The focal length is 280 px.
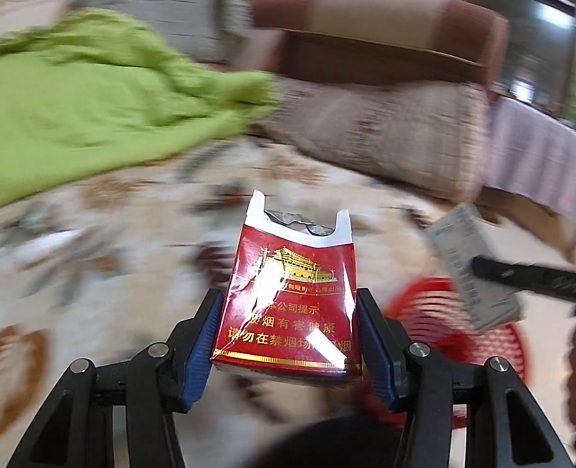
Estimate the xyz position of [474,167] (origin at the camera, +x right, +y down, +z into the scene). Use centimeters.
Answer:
(39.2, -13.5, 48.9)

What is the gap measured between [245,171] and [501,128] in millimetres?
1654

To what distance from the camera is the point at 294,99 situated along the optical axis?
746mm

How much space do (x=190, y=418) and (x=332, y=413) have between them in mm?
121

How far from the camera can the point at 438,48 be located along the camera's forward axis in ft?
1.751

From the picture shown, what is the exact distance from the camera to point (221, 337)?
9.6 centimetres

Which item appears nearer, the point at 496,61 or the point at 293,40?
the point at 496,61

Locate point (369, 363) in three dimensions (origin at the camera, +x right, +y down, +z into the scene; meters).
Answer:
(0.029, 0.046, 0.089)

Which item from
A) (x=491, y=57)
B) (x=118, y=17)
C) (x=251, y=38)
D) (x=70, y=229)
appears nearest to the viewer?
(x=70, y=229)

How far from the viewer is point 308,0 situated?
2.358 feet

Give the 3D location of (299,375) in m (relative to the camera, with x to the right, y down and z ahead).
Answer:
(0.004, 0.051, 0.092)

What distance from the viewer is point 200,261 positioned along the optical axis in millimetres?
326

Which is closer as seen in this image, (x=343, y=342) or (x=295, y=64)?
(x=343, y=342)

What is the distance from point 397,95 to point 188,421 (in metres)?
0.791

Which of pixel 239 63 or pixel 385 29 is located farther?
pixel 239 63

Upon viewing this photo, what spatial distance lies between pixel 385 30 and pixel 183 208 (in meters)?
0.708

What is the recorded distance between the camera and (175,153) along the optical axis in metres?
0.595

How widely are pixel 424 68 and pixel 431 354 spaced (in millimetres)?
802

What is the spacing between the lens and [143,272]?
0.973 feet

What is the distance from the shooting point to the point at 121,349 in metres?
0.211

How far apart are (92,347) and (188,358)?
0.212 metres

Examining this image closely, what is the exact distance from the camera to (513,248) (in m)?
1.224

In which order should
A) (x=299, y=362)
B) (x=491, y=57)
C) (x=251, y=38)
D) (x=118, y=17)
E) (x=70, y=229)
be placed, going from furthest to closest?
(x=251, y=38), (x=118, y=17), (x=491, y=57), (x=70, y=229), (x=299, y=362)
